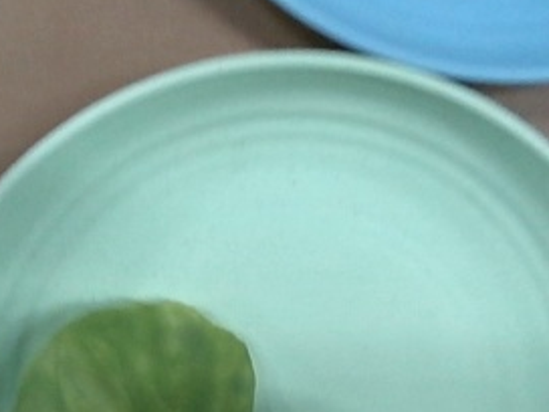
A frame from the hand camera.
1. what is distance of pixel column 527, row 43 to the camera
No need to be exact.
19 centimeters
2. how far away is the green plate near column 457, row 285 from the camera in this shot
No need to be exact.
21 centimeters
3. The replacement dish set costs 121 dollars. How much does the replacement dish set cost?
121 dollars
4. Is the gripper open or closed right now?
I can't tell, because no part of the gripper is visible in the photo.
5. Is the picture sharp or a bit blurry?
It is a bit blurry, with soft edges and little fine detail.
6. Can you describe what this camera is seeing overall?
A pale green plate fills most of the view, with a leafy green item on it at the lower left. Part of a blue, round-edged object shows at the top right, and the surface behind them is brownish.
